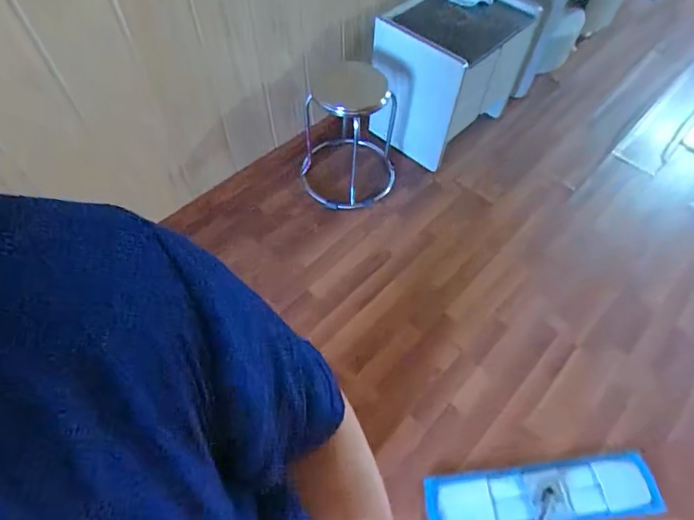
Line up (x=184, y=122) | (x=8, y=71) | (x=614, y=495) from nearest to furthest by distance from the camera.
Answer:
1. (x=8, y=71)
2. (x=614, y=495)
3. (x=184, y=122)

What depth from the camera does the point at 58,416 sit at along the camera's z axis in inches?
7.60

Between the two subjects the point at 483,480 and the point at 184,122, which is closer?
the point at 483,480

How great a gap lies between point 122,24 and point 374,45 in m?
0.835

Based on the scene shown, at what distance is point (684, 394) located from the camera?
1.275 m

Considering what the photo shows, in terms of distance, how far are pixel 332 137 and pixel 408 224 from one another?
1.704 ft

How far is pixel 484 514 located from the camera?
112.8cm

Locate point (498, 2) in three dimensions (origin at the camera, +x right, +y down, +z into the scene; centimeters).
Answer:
(53.1, -90.5, 152.9)

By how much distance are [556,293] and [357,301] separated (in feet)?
2.260

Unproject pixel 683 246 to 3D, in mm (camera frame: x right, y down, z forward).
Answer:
(1261, -53, 1645)

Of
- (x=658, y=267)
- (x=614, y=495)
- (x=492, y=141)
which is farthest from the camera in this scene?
(x=492, y=141)

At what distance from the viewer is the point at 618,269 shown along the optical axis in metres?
1.552

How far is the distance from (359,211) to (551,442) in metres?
0.979

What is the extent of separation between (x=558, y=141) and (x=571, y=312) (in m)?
0.743

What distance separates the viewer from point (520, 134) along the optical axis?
1814 millimetres

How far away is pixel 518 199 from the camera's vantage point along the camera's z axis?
1.733 m

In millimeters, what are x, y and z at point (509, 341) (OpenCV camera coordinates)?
(515, 257, 1397)

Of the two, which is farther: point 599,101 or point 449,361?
point 599,101

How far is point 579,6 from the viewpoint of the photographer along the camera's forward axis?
178.2 centimetres

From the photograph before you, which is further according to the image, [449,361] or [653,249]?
[653,249]

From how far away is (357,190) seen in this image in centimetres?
169.1

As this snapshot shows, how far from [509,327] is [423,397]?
39.3 centimetres

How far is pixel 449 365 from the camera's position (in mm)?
1326
